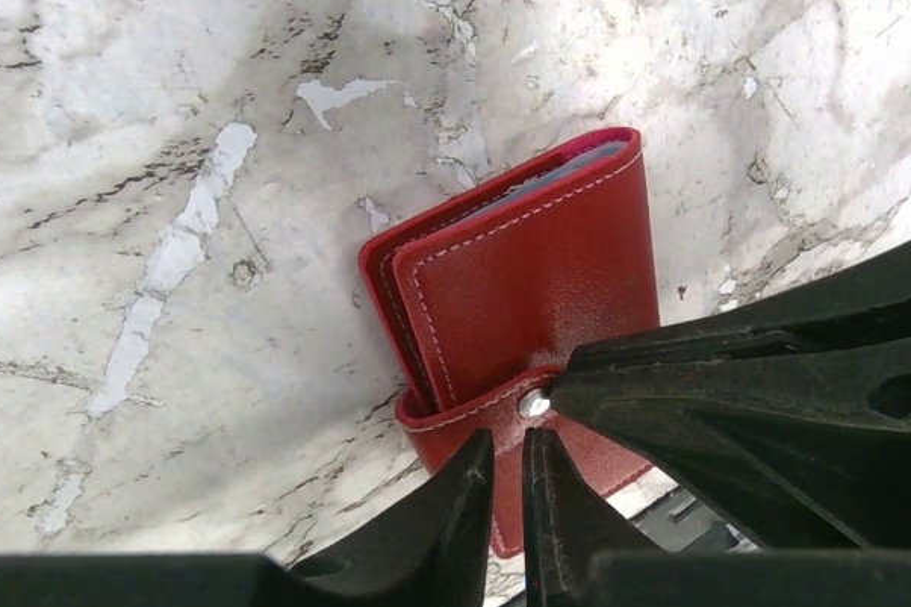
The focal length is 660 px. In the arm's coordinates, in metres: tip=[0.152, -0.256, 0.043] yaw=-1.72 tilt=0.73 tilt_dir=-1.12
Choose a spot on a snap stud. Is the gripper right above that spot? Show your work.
Snap stud: pixel (534, 401)
Going straight down, the gripper lands at: (481, 417)
Gap right in the image ≈ 0.014 m
Gap up in the image ≈ 0.000 m
Image right, in the arm's axes = (cos(yaw), sin(yaw)) = (cos(-1.72), sin(-1.72)) = (-0.149, -0.989)
Image up, in the arm's axes = (-sin(yaw), cos(yaw)) = (0.989, -0.149)
Move = gap right * image right + gap up * image up = 0.014 * (-0.149, -0.989) + 0.000 * (0.989, -0.149) = (-0.002, -0.014) m
New position = tip + move = (0.152, -0.256) + (-0.002, -0.014) = (0.150, -0.270) m
Length of the move = sqrt((-0.002)^2 + (-0.014)^2) = 0.014 m
Lined up (within 0.02 m)? 0.014 < 0.02, so yes
